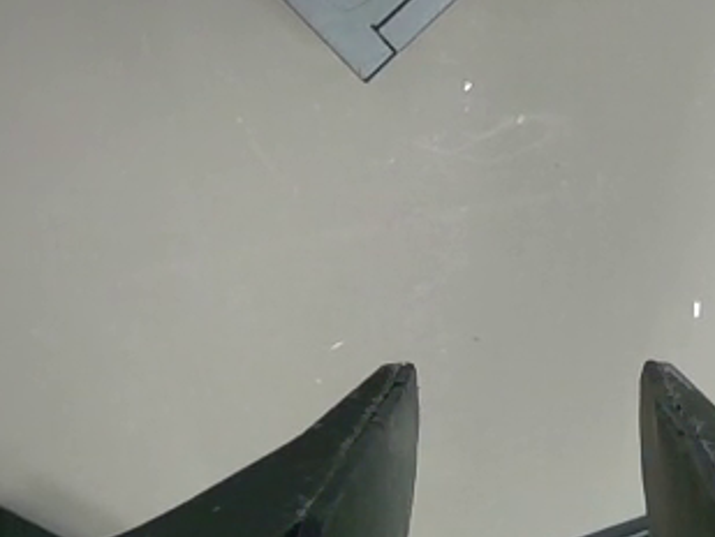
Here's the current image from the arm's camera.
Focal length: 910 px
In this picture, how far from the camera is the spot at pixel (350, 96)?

approximately 24.9 cm

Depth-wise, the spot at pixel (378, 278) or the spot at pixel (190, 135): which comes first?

the spot at pixel (190, 135)

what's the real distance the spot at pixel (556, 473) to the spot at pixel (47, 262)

approximately 21.4 cm

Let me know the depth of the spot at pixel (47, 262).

approximately 25.4 cm

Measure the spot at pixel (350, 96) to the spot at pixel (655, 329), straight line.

approximately 15.9 cm

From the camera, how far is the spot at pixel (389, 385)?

approximately 13.2 cm

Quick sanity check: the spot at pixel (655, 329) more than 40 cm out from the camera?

no

